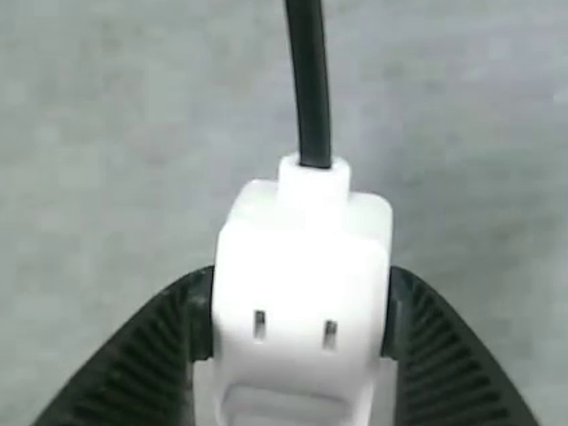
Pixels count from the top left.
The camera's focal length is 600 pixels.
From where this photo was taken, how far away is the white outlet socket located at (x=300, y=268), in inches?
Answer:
4.5 in
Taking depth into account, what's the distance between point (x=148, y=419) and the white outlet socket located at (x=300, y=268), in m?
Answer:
0.038 m
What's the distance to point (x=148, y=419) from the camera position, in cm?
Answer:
8.8 cm
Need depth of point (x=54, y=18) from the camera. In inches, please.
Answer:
6.8 in
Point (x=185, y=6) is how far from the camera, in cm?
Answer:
17.7 cm
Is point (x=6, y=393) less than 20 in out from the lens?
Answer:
yes
